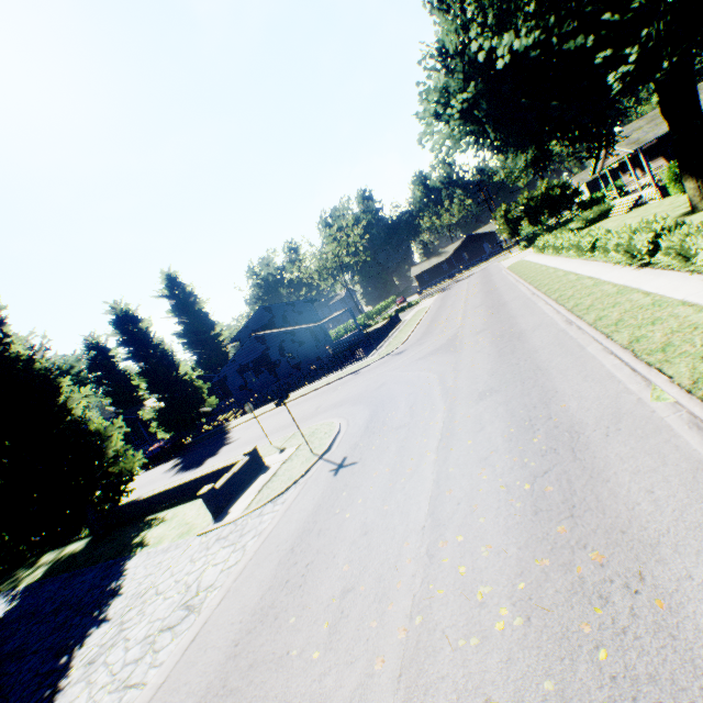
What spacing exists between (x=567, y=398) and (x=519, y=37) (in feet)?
57.4

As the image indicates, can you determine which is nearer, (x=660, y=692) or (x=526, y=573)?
(x=660, y=692)

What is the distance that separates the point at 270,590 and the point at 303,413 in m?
14.0

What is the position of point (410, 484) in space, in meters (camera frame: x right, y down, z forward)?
(1.26, 2.86, 7.52)

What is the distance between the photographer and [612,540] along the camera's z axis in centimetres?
418

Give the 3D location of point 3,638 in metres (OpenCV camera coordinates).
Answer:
(-11.01, 9.10, 11.13)

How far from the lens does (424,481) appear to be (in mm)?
7363

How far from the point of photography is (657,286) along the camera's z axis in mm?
10820

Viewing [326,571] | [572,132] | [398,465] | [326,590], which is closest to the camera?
[326,590]

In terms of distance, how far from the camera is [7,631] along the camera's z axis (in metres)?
11.6

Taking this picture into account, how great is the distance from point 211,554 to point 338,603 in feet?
17.3

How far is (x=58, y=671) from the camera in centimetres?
767

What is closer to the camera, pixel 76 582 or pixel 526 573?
pixel 526 573

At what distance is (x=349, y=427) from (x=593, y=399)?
8.25 m

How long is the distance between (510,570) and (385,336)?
3001 centimetres

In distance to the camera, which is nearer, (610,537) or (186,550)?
(610,537)

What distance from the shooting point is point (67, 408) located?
17.9m

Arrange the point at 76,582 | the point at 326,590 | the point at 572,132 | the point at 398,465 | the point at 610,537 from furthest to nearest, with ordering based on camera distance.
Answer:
the point at 572,132 → the point at 76,582 → the point at 398,465 → the point at 326,590 → the point at 610,537

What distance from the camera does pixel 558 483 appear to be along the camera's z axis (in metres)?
5.45

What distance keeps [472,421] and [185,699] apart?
741 cm

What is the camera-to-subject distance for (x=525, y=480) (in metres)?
5.88

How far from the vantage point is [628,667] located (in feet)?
10.0

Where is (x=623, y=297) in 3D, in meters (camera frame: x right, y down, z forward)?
(8.82, -1.76, 11.41)
